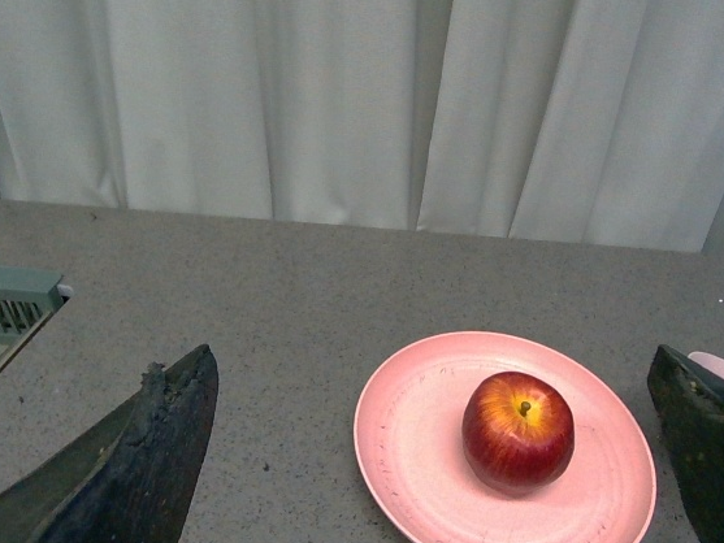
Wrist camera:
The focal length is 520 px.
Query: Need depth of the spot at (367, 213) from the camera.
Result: approximately 71.0 cm
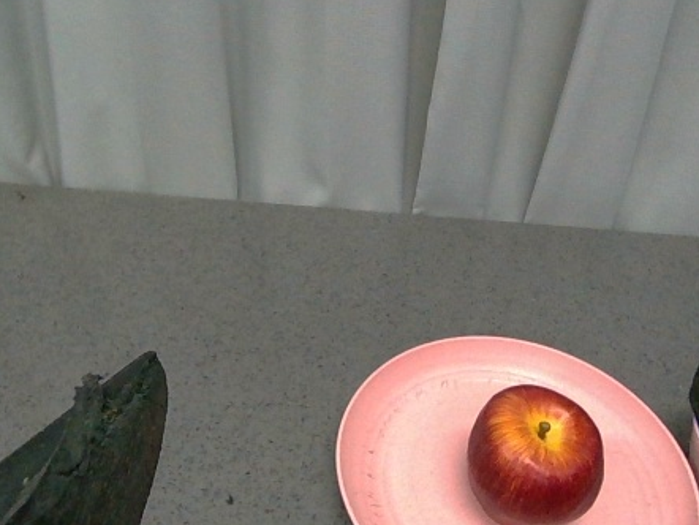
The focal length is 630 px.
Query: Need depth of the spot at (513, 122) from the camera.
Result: approximately 64.7 cm
